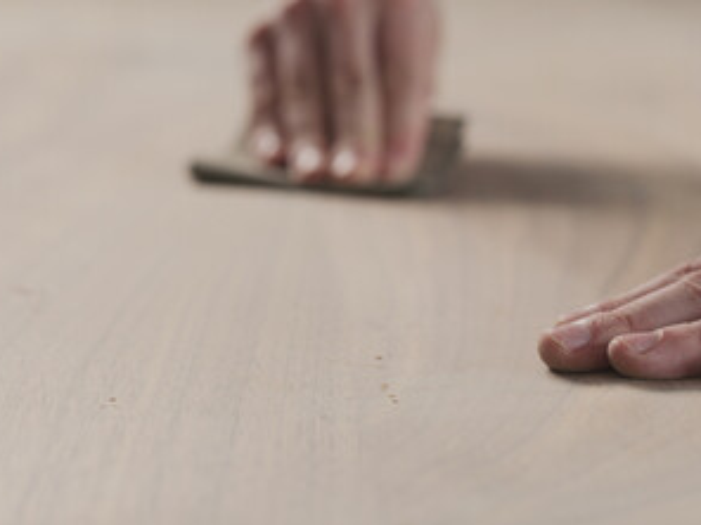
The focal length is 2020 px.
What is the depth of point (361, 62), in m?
0.85
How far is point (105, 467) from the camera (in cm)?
54.5
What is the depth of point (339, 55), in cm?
85.7
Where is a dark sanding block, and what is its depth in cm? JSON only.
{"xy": [278, 178], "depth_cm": 82.3}
